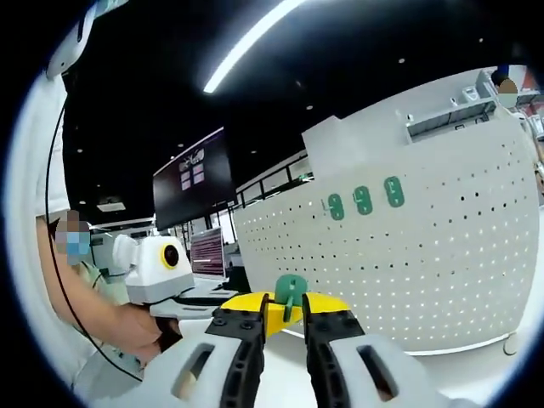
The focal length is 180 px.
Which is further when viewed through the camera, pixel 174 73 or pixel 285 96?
pixel 285 96

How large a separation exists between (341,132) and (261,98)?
1385 millimetres

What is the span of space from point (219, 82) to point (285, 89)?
3.362 ft

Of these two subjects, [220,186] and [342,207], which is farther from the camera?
[220,186]

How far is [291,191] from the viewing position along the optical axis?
362 mm

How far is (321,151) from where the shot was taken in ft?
9.527

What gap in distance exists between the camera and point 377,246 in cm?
24.8

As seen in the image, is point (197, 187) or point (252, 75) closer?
point (197, 187)

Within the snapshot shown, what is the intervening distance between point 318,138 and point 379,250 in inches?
118.37

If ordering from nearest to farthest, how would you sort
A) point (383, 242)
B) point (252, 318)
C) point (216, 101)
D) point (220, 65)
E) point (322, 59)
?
point (252, 318) < point (383, 242) < point (220, 65) < point (322, 59) < point (216, 101)

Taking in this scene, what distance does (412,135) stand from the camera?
174.5 centimetres

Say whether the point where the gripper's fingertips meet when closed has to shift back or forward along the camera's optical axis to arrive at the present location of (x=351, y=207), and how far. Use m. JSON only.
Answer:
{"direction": "forward", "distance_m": 0.148}

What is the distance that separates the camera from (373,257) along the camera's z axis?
0.254 meters

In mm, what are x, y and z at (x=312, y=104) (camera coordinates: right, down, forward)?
(455, -1580, 2378)

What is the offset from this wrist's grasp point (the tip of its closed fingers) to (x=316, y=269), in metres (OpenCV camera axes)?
(0.056, 0.064, 0.209)

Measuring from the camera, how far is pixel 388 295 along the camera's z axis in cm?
23.6

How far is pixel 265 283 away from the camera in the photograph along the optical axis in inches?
18.22

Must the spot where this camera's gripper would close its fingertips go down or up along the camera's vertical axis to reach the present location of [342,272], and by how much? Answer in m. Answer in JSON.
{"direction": "down", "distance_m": 0.058}

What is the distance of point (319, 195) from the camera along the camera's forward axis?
317mm

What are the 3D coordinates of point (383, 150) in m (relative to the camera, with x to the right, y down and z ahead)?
(1.518, -0.886, 2.287)

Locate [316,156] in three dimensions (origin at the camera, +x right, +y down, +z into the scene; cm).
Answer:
(59.2, -90.4, 298.4)

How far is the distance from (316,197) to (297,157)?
3.801 metres

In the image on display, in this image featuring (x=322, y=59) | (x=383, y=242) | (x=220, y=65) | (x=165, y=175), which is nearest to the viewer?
(x=383, y=242)

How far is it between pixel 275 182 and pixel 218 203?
158.62 inches

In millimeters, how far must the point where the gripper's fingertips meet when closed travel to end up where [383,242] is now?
183

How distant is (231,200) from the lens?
66.9 centimetres

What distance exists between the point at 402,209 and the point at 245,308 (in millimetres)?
240
